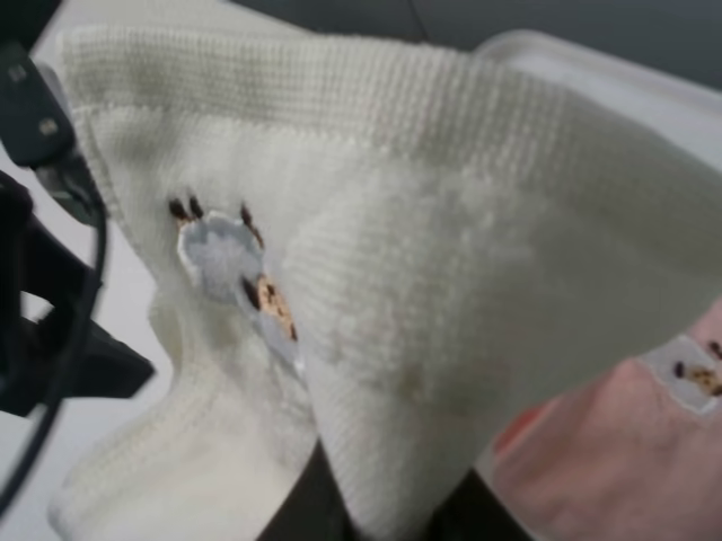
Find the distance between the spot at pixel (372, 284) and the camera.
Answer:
Approximately 9.3 centimetres.
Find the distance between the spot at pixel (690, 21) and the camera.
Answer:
Approximately 39.2 centimetres.
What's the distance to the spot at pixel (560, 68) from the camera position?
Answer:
Close to 41.7 centimetres.
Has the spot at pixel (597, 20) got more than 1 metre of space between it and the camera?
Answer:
no
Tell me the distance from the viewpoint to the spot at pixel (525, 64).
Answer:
42.6 centimetres from the camera.
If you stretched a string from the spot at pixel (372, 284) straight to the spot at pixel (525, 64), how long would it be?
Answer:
About 37.1 centimetres.
